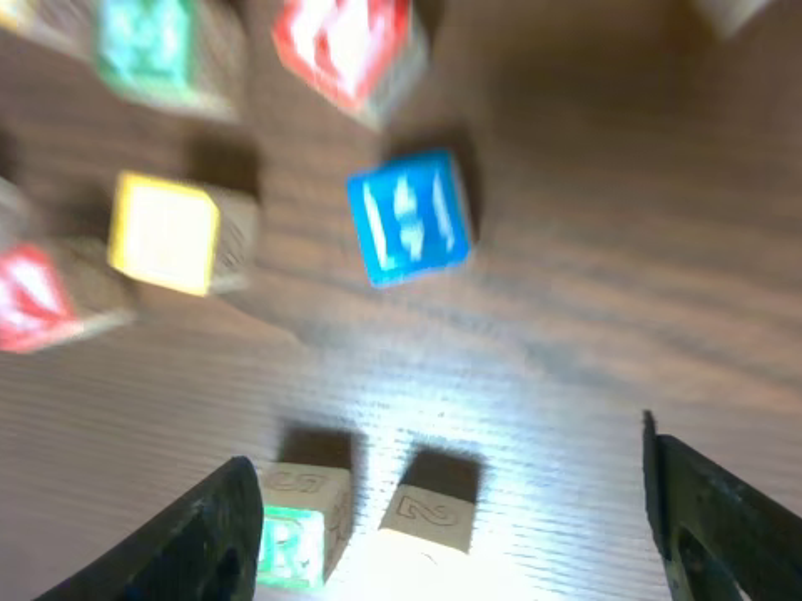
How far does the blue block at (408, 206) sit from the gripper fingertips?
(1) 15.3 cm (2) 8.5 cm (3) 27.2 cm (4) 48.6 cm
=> 2
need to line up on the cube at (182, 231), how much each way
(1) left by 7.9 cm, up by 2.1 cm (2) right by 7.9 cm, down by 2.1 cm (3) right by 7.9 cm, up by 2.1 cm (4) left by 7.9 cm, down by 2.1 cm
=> 1
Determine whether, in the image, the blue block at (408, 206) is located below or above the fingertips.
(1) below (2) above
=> 2
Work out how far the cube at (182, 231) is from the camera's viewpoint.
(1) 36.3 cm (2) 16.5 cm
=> 2
